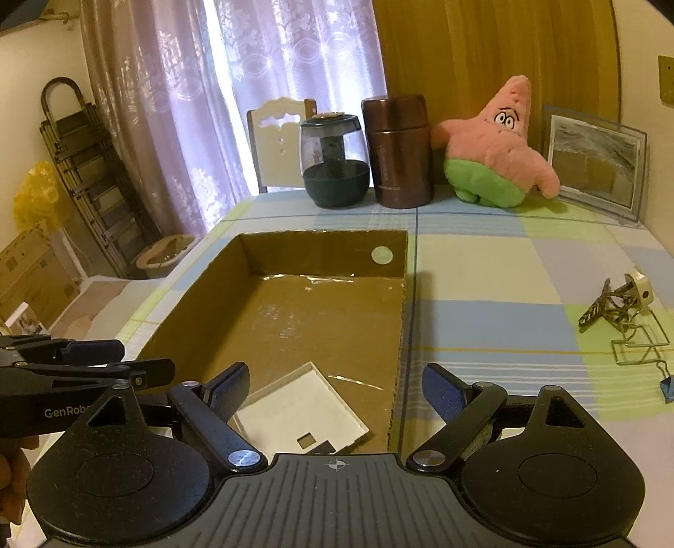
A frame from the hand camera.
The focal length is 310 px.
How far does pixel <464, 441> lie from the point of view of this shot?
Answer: The camera is 2.4 in from pixel <464, 441>.
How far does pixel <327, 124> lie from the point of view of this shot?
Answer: The camera is 18.8 in from pixel <327, 124>.
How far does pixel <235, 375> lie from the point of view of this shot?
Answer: The camera is 4.6 in from pixel <235, 375>.
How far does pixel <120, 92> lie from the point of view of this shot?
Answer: The camera is 51.7 in from pixel <120, 92>.
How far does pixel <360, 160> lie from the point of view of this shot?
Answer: The camera is 20.8 in from pixel <360, 160>.
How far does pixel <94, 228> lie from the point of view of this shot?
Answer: The camera is 59.3 in from pixel <94, 228>.
